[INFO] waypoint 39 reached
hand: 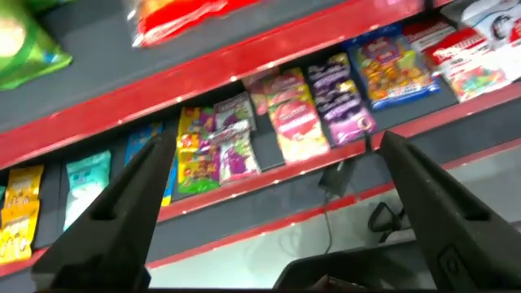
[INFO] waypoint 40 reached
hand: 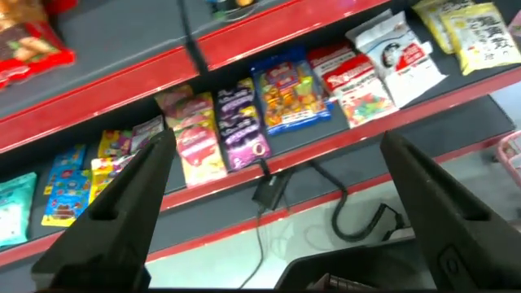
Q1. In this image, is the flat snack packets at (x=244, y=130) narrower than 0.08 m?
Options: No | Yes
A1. No

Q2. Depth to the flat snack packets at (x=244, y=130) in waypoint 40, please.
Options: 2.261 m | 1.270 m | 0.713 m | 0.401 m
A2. 0.713 m

